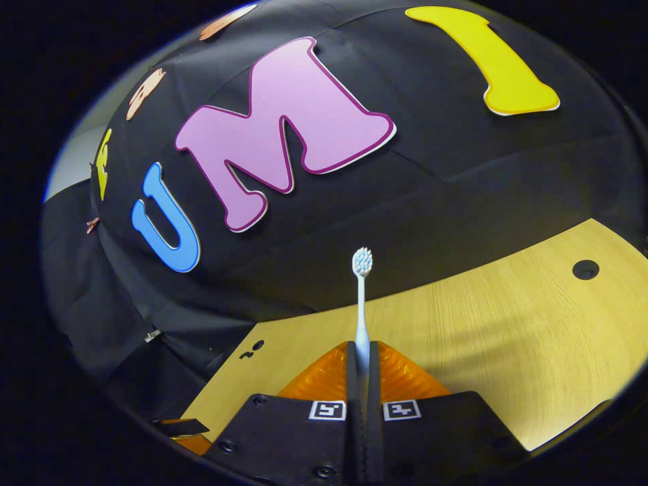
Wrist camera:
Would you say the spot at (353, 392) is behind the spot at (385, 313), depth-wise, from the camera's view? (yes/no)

No.

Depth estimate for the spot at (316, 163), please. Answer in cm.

From the viewpoint of this photo, the spot at (316, 163) is 29.8 cm away.

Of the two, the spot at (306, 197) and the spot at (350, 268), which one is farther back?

Between the spot at (350, 268) and the spot at (306, 197), the one that lies farther from the camera is the spot at (350, 268).

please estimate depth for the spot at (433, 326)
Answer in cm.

The distance from the camera to the spot at (433, 326) is 29.6 cm.

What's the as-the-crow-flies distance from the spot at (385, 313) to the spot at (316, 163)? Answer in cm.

The segment joining the spot at (385, 313) and the spot at (316, 163) has a length of 34.5 cm.

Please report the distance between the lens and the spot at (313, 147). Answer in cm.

The spot at (313, 147) lies at roughly 28.4 cm from the camera.

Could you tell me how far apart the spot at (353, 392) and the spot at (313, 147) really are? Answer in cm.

The vector from the spot at (353, 392) to the spot at (313, 147) has a length of 31.3 cm.

